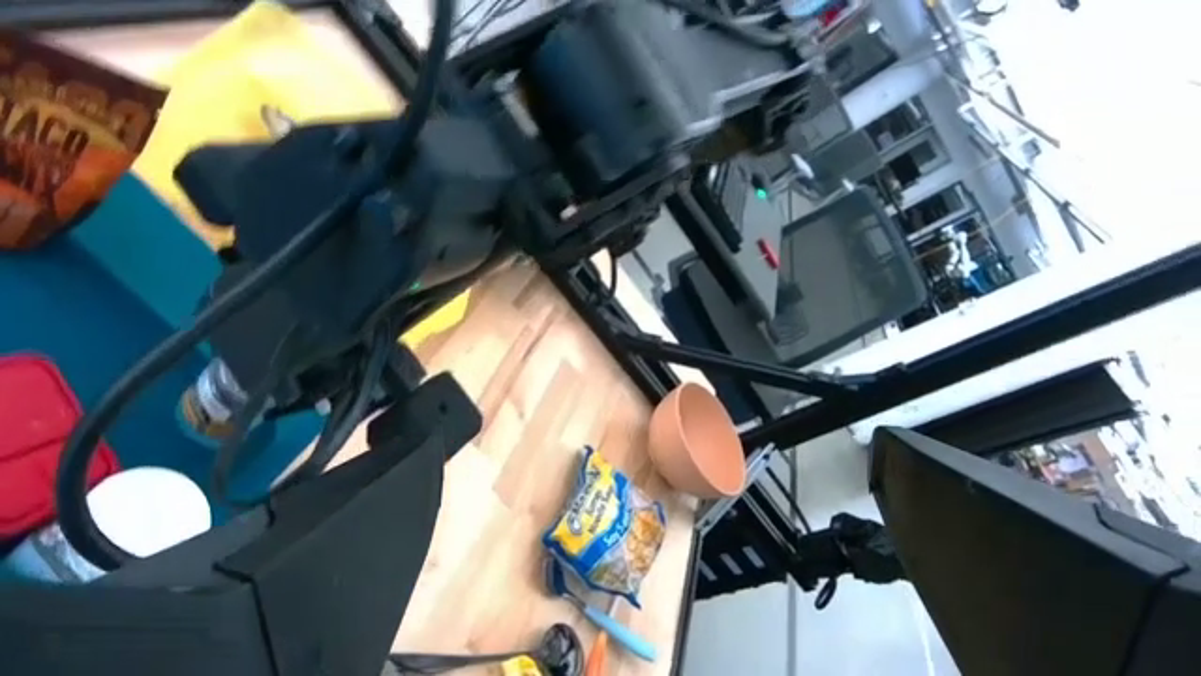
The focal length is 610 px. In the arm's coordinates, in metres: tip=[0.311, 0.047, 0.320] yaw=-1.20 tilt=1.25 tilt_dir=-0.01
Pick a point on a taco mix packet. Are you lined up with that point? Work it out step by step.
Taco mix packet: at (77, 111)
Spot straight below the gripper: below the image
Offset right in the image ≈ -0.142 m
Offset up in the image ≈ 0.223 m
Image right, in the arm's axes = (cos(yaw), sin(yaw)) = (cos(-1.20), sin(-1.20)) = (0.362, -0.932)
Image up, in the arm's axes = (-sin(yaw), cos(yaw)) = (0.932, 0.362)
Move = offset right × image right + offset up × image up = -0.142 × (0.362, -0.932) + 0.223 × (0.932, 0.362) = (0.156, 0.213) m
Target = tip + move = (0.311, 0.047) + (0.156, 0.213) = (0.467, 0.260) m
Length of the move = √(0.156² + 0.213²) = 0.264 m
Lined up (within 0.02 m)? 0.264 ≥ 0.02, so no
